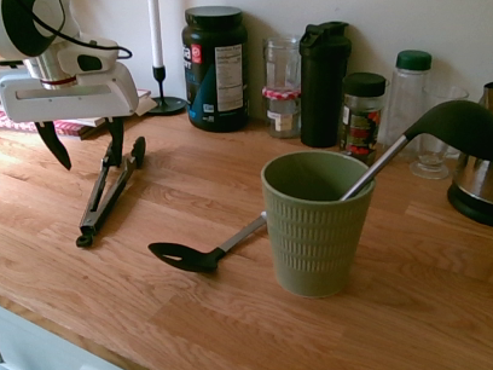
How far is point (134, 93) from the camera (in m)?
0.721
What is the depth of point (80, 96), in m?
0.699
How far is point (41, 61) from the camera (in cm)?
63.8
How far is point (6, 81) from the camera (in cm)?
68.4
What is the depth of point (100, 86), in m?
0.692
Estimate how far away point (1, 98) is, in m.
0.701
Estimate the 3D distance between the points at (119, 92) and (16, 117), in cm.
17.1
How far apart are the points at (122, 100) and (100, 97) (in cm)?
3.2
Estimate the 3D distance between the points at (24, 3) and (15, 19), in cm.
2.2
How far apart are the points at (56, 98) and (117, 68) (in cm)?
10.5
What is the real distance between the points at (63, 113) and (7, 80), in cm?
8.5
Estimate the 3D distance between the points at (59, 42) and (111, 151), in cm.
18.9
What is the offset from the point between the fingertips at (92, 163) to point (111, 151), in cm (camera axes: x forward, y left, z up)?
-2.9, -4.2, 1.7
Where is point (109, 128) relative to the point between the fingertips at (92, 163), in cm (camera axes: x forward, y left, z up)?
-5.6, -4.6, 5.0
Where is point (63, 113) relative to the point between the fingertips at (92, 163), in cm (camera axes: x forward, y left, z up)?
-8.1, 1.5, 7.0
